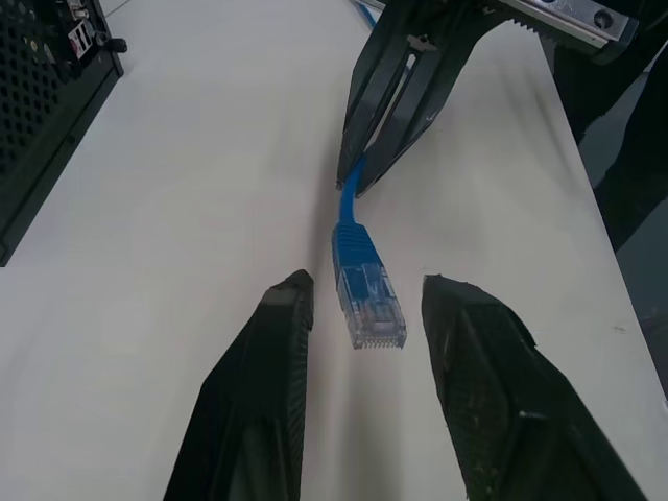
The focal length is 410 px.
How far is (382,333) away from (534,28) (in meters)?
0.113

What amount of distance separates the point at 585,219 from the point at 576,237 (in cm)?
1.6

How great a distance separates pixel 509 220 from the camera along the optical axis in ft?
0.740

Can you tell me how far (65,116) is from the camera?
0.252 m

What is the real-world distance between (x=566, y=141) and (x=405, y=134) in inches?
7.38

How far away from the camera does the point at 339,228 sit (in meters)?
0.113

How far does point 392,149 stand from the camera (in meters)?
0.136

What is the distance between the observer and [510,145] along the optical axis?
26.5 centimetres

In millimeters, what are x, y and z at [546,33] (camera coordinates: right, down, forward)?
(66, -69, 129)

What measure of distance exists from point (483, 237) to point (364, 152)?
0.108 meters

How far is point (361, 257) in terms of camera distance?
0.100m

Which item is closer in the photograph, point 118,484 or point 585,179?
point 118,484

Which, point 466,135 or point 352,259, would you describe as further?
point 466,135

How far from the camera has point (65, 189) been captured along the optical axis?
23.8 centimetres

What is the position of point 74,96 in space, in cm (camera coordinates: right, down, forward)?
(-16.6, -10.0, 26.1)

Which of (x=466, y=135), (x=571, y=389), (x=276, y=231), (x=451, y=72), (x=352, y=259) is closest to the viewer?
(x=571, y=389)

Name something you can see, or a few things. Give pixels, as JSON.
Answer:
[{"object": "blue ethernet cable", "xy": [361, 287]}]

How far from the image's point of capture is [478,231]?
0.721ft
